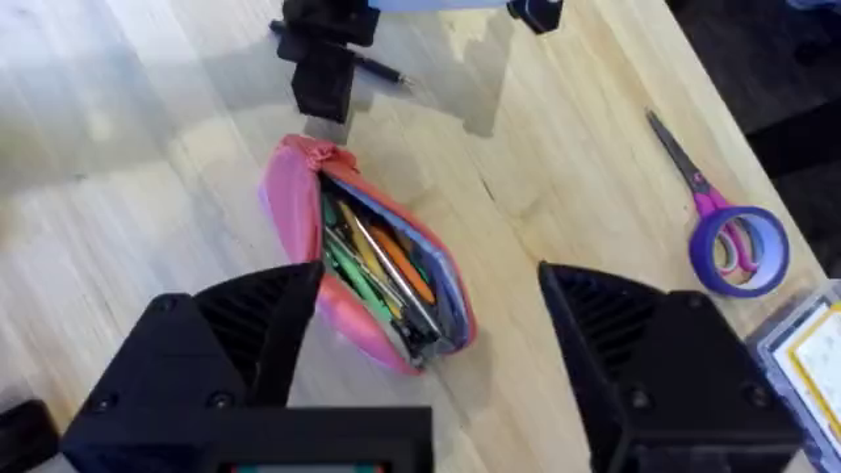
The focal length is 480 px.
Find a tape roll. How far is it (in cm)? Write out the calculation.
Position in the image: (766, 230)
Opposite edges: (690, 252), (789, 252)
Size in the image = 789 - 690 = 99 px
True size ≈ 10.1 cm
Depth = focal length · true size / size in the image = 480 · 10.1 / 99 = 49.0 cm
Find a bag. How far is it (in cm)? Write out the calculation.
Position in the image: (343, 225)
Opposite edges: (268, 169), (456, 350)
Size in the image = √((456 - 268)² + (350 - 169)²) = 261 px
True size ≈ 21.6 cm
Depth = focal length · true size / size in the image = 480 · 21.6 / 261 = 39.7 cm
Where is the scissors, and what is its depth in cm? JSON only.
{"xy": [707, 197], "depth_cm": 52.3}
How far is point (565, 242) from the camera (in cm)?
48.8
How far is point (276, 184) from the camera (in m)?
0.386
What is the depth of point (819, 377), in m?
0.488
